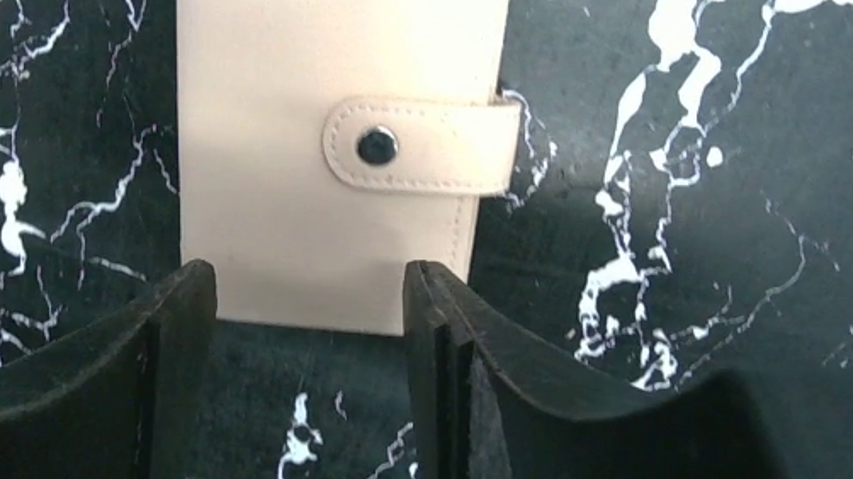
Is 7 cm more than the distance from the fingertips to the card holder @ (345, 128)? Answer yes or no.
Yes

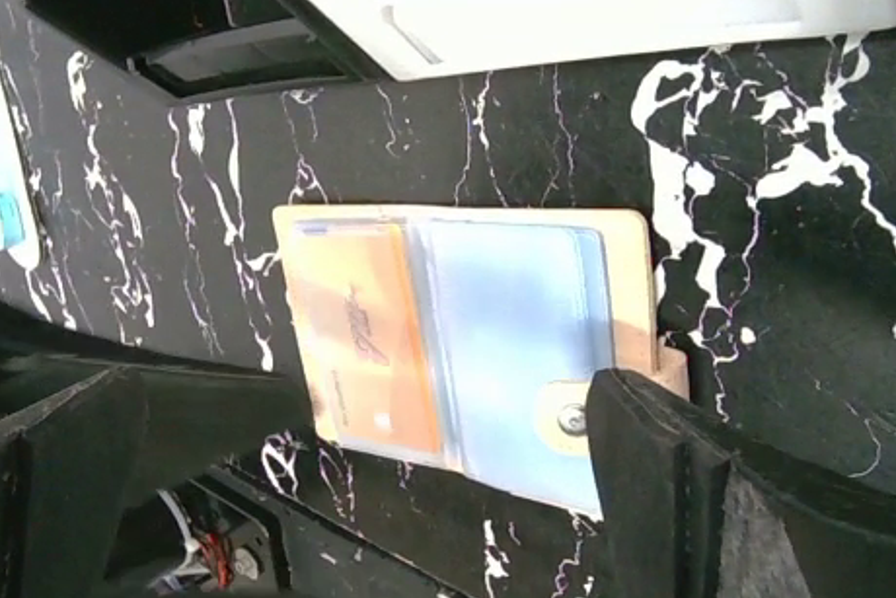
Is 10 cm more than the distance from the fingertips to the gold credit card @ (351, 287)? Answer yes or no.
No

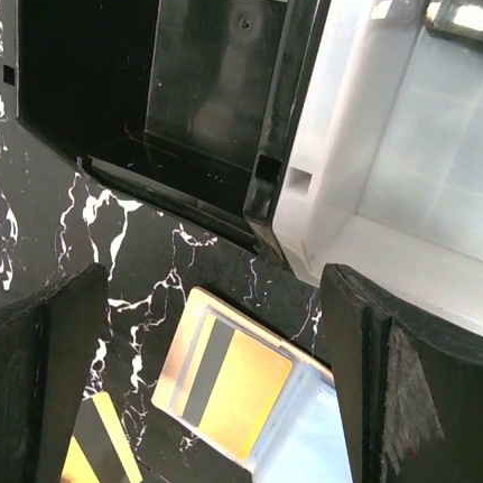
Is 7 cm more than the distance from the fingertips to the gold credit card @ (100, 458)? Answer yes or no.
No

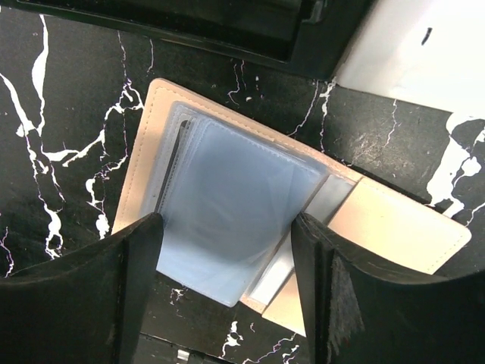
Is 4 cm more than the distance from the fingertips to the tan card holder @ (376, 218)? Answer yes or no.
No

